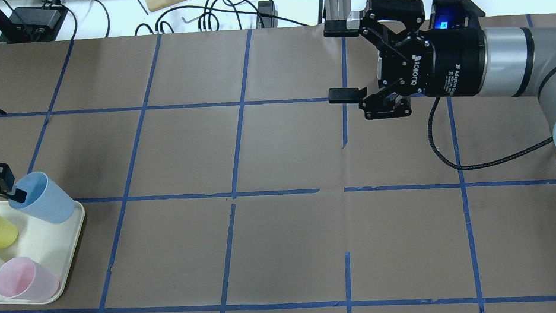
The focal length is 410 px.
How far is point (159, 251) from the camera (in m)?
0.849
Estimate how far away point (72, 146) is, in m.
0.970
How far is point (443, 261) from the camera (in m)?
0.808
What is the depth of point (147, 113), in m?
0.993
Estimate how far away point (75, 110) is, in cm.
100.9
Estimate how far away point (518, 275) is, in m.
0.792
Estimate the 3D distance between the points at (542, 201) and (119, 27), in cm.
124.0
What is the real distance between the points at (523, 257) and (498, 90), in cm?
45.2
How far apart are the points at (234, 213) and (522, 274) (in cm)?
58.8
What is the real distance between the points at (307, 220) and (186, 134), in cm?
36.2
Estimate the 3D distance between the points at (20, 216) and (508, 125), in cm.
108.4
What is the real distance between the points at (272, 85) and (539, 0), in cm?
80.6
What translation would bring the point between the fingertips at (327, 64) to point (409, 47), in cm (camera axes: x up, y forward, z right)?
0.8, -3.5, 9.0
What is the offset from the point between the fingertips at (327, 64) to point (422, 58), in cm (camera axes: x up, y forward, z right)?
-0.2, -2.7, 10.5
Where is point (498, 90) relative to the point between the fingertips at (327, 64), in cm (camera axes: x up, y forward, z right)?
-3.6, -2.3, 19.1
